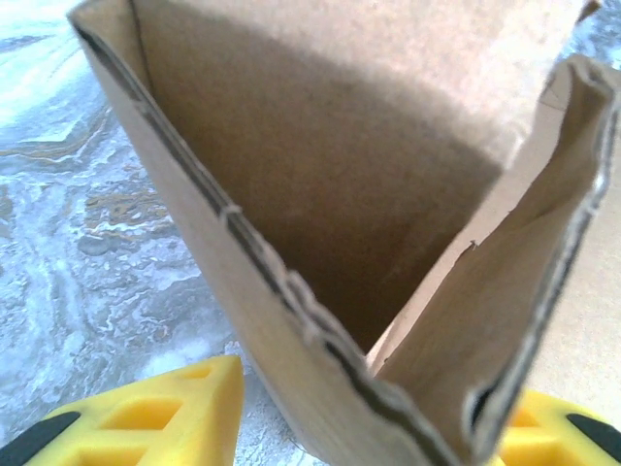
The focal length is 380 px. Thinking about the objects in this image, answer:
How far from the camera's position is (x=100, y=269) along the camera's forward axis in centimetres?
18.3

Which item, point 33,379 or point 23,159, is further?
point 23,159

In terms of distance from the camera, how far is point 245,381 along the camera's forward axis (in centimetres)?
17.3

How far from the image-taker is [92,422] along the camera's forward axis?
0.198ft

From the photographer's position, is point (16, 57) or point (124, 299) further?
point (16, 57)

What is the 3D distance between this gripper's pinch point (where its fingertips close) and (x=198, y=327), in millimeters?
104

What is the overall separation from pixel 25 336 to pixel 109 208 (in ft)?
0.229

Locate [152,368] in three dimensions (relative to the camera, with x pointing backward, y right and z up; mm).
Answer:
(-168, -72, -60)

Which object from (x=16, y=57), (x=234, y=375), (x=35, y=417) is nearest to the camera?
(x=234, y=375)

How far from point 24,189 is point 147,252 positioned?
0.241ft

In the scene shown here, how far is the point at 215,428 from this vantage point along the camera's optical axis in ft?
0.236

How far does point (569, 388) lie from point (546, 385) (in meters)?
0.013

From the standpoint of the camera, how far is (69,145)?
0.211 metres

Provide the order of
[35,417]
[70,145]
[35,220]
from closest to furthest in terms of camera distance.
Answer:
[35,417], [35,220], [70,145]

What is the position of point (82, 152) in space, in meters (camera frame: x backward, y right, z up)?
(-0.210, -0.129, 0.045)

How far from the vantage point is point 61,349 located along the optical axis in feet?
0.541

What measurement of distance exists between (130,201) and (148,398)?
15.6 centimetres

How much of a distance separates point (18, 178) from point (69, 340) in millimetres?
94

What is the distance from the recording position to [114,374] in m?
0.164

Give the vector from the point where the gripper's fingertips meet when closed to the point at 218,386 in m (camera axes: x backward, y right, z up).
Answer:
(0.020, -0.020, 0.005)

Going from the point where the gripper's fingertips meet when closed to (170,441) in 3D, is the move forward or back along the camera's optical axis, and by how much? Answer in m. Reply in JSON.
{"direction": "back", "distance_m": 0.037}

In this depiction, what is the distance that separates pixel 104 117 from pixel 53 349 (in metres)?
0.132

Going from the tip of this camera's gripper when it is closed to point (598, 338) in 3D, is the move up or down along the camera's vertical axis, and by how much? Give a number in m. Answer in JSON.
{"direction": "down", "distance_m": 0.024}

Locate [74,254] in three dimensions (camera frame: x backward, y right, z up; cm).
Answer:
(-18.4, -11.8, -1.0)

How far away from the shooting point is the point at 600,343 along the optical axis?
0.695 ft

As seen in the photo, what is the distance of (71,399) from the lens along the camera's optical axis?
0.516ft
